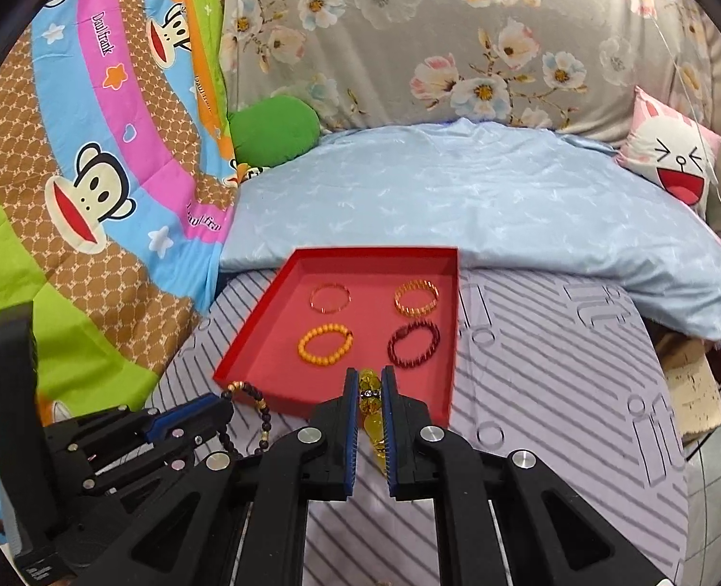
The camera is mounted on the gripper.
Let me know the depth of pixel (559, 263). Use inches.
14.1 inches
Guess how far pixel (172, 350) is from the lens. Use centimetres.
40.1 centimetres
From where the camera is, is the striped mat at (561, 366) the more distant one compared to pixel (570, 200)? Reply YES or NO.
NO
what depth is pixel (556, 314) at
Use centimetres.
31.4 centimetres
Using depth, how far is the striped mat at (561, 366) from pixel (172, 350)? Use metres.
0.539 metres
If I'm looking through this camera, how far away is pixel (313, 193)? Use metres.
0.640 metres
